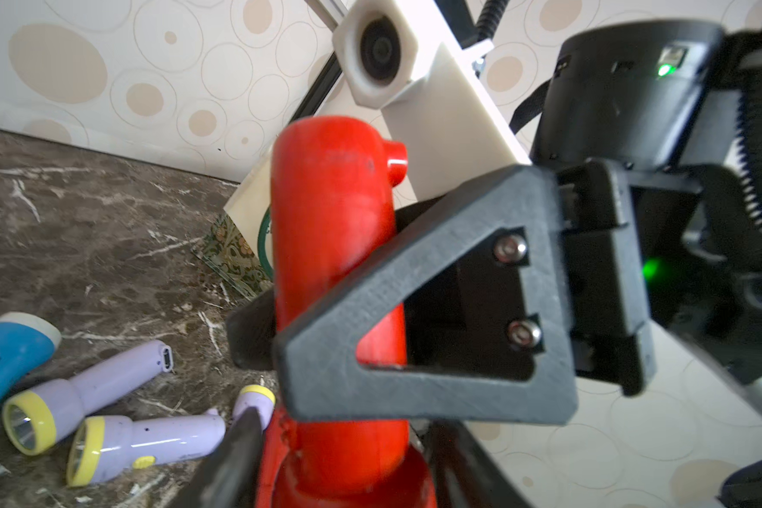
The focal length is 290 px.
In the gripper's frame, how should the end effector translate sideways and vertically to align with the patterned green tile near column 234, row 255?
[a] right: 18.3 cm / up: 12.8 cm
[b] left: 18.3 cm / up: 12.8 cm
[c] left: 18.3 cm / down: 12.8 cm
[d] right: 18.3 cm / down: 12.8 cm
c

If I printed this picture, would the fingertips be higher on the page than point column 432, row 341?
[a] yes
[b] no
b

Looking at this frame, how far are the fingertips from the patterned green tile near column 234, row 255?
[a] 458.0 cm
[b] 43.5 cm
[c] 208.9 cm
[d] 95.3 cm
b

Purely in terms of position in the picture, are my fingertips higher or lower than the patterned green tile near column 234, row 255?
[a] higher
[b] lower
b

